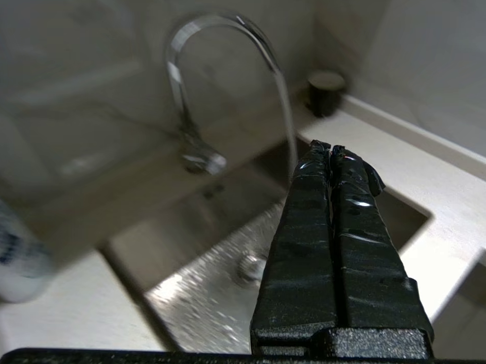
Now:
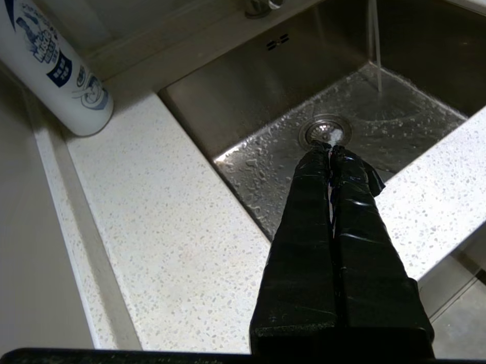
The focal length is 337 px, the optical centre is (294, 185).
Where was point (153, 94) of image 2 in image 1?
[94, 251]
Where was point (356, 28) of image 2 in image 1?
[280, 173]
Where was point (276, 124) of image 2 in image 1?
[210, 257]
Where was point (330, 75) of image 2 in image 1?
[259, 209]
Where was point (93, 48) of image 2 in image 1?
[35, 203]
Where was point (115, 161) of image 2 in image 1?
[55, 332]
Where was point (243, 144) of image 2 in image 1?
[178, 278]
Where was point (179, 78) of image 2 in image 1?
[122, 233]
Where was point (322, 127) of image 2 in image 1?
[251, 258]
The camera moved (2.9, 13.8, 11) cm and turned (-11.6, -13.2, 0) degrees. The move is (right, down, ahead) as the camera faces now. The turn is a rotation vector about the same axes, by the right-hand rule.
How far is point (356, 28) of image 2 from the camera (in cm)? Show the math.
In image 1: (280, 173)
Lens distortion: small
With the camera's turn undone = (280, 173) rotated by (11.6, 13.2, 0) degrees = (359, 102)
Disparity in y = 102 - 28 = 74 px
Pixels from centre = 102 - 185 = -83 px
Depth = (focal length · move down - pixels from centre · move ahead) / disparity = (337 · 13.8 - (-83) · 11) / 74 = (4650.6 - (-913)) / 74 = 5563.6 / 74 = 75.2 cm
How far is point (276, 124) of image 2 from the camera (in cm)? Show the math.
In image 1: (210, 257)
Lens distortion: small
With the camera's turn undone = (210, 257) rotated by (11.6, 13.2, 0) degrees = (290, 186)
Disparity in y = 186 - 124 = 62 px
Pixels from centre = 186 - 185 = 1 px
Depth = (focal length · move down - pixels from centre · move ahead) / disparity = (337 · 13.8 - 1 · 11) / 62 = (4650.6 - 11) / 62 = 4639.6 / 62 = 74.8 cm
